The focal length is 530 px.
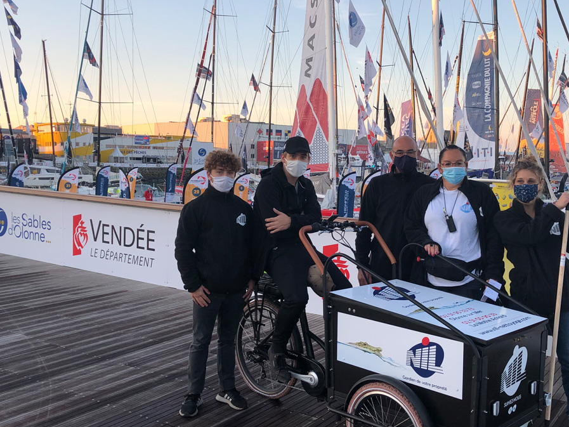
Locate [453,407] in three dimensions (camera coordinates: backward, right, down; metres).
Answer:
(-2.39, 0.77, 0.89)

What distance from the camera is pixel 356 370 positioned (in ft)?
9.17

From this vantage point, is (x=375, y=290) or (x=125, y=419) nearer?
(x=375, y=290)

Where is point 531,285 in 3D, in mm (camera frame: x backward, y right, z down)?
(-3075, 1463, 425)

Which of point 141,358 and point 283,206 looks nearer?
point 283,206

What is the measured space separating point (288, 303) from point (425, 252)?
913mm

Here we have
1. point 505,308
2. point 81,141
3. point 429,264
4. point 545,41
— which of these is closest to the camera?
point 505,308

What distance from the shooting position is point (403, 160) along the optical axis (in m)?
3.55

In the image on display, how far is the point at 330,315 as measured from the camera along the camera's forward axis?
2.89 m

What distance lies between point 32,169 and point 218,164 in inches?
1223

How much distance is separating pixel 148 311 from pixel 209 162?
132 inches

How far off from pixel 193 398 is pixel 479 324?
2070mm

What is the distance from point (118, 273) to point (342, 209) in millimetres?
4588

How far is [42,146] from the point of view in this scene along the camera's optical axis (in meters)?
63.7

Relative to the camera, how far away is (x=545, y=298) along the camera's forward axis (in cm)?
304

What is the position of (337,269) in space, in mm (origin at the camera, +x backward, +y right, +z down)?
(-3366, 341, 360)

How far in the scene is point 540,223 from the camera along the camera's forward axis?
116 inches

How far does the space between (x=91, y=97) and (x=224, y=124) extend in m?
40.5

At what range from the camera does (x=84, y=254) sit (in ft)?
28.3

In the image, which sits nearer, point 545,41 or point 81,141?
point 545,41

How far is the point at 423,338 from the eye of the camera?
8.05 feet

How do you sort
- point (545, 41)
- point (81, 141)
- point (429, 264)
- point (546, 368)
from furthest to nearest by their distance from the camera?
point (81, 141) → point (545, 41) → point (546, 368) → point (429, 264)

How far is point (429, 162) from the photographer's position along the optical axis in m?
23.1
